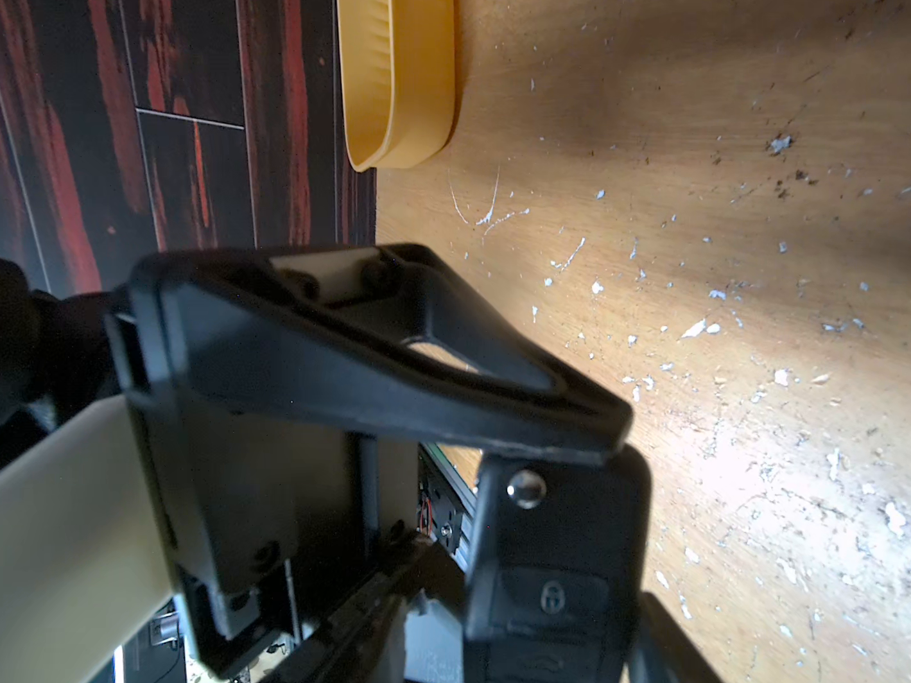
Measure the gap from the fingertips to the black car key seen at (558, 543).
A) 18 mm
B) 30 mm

B) 30 mm

